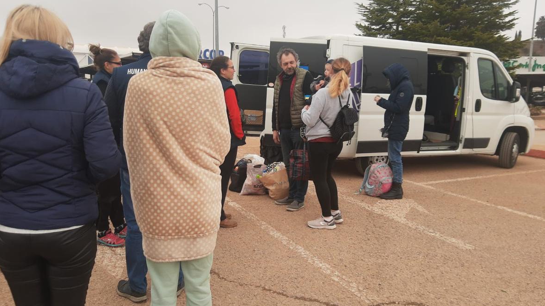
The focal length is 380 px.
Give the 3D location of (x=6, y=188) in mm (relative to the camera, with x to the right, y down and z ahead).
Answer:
(-1138, 154, 1635)

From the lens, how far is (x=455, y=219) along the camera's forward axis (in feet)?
15.5

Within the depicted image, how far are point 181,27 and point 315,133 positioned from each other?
2429 mm

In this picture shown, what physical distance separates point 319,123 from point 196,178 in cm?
245

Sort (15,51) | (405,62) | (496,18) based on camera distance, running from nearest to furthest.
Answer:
(15,51) → (405,62) → (496,18)

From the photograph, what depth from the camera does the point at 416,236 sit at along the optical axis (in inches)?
163

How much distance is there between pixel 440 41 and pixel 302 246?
66.7ft

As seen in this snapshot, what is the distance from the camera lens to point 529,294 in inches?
119

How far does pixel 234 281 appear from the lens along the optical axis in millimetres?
3102

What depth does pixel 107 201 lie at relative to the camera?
2.76m

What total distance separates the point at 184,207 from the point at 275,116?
3402 mm

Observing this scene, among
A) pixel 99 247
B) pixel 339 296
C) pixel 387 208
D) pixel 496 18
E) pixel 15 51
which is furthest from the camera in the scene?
pixel 496 18

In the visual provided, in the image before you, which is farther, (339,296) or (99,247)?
(99,247)

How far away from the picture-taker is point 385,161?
6.63 meters

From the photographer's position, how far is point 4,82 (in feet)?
5.08

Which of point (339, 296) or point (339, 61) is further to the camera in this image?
point (339, 61)

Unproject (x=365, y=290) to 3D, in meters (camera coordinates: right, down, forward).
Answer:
(0.73, 1.08, 3.01)

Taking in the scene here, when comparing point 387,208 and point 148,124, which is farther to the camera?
point 387,208

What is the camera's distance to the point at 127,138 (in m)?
1.77

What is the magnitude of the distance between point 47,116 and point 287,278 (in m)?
2.23

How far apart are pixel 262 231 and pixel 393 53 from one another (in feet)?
12.6

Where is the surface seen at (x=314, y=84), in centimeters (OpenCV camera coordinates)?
(50, -83, 462)

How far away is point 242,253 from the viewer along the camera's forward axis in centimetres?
361
